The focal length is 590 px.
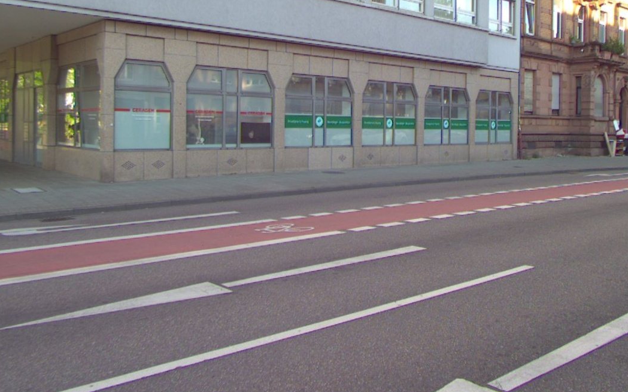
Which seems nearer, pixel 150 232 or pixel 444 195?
pixel 150 232

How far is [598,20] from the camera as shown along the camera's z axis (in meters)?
31.7

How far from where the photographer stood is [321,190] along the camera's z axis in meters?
15.2

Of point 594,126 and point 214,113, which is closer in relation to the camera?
point 214,113

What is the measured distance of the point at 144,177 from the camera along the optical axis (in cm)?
1572

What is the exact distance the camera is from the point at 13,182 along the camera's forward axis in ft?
47.2

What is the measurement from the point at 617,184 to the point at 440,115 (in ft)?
26.7

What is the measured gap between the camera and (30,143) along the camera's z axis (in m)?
19.3

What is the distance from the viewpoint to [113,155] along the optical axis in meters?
15.1

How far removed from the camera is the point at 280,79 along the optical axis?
18.2 m

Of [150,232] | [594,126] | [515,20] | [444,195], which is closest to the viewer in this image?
[150,232]

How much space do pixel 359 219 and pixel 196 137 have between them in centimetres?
849

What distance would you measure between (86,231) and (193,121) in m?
8.58

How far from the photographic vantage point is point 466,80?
24.3m

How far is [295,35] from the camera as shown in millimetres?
17991

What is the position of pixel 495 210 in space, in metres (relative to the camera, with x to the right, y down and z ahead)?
(3.43, 0.26, 11.25)

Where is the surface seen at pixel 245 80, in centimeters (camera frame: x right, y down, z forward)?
(-205, -332, 1754)

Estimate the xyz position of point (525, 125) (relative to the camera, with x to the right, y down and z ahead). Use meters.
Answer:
(9.97, -3.22, 27.62)

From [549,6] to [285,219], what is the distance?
77.6ft

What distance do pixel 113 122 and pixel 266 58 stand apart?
5068 millimetres

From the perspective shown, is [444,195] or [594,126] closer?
[444,195]

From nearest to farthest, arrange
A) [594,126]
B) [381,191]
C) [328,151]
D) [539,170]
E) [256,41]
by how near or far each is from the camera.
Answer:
[381,191]
[256,41]
[328,151]
[539,170]
[594,126]

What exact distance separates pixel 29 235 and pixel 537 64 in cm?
2509
